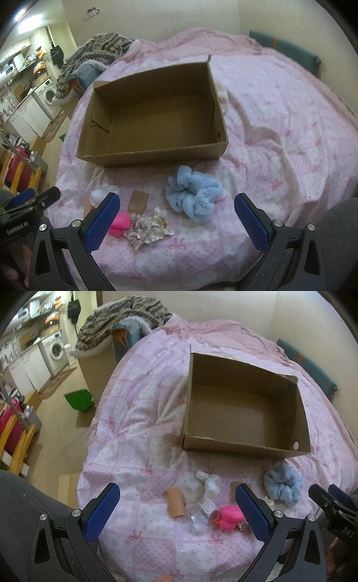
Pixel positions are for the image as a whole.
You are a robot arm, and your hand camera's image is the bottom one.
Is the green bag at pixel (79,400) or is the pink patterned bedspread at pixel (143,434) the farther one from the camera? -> green bag
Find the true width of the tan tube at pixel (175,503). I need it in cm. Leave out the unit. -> 2.6
